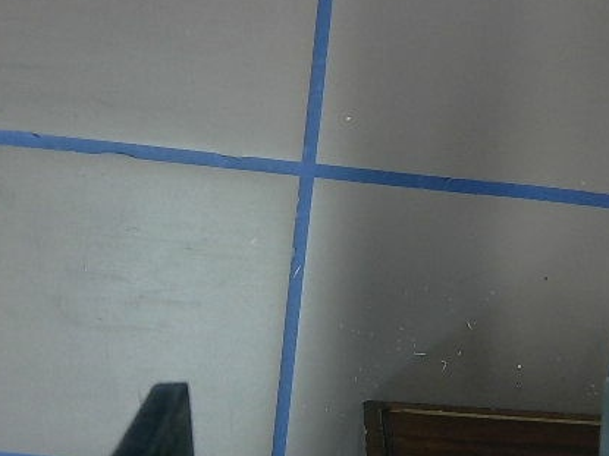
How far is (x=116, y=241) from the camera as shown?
49.5 cm

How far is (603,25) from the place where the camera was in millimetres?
453

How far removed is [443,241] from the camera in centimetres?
48.2

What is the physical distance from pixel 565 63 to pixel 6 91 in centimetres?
38.4

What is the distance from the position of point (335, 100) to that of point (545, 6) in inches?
6.12

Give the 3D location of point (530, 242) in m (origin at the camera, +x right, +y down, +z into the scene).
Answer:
(0.160, 0.010, 0.478)

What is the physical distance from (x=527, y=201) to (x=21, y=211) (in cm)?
35.6

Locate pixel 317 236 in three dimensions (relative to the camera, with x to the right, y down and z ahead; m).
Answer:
(0.009, 0.006, 0.487)

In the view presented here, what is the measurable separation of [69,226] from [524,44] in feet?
1.117

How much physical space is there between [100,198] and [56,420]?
16.9 cm

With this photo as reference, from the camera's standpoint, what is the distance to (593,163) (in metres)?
0.467

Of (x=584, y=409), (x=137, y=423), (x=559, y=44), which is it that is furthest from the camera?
(x=584, y=409)

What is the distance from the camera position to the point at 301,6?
46.3cm

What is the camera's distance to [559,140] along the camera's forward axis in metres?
0.466

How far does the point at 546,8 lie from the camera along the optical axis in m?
0.454

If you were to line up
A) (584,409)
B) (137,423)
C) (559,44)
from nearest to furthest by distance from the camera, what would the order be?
(137,423)
(559,44)
(584,409)

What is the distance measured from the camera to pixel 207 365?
50.6cm

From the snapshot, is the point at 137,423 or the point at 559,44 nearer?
the point at 137,423

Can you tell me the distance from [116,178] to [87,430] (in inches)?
7.44

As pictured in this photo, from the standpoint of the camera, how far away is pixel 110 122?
18.99 inches

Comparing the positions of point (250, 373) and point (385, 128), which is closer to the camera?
point (385, 128)

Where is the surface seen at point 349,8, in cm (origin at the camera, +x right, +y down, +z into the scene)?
(3.1, -14.9, 46.1)

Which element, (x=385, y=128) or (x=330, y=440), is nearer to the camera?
(x=385, y=128)
